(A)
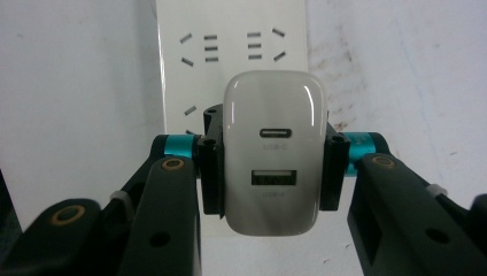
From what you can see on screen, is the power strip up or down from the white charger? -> Up.
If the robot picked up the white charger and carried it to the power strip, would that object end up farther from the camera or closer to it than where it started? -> Farther.
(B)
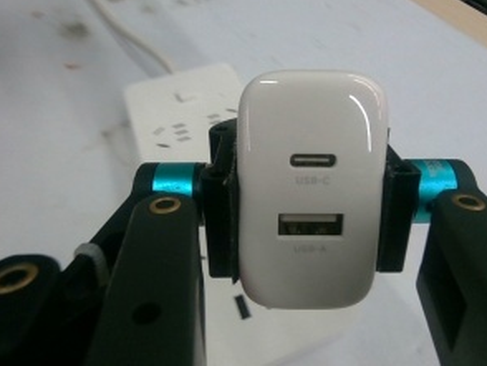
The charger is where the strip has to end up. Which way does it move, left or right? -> Right.
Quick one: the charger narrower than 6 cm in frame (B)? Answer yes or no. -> Yes.
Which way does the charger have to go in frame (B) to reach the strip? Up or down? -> Up.
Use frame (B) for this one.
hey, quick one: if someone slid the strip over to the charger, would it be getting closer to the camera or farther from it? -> Closer.
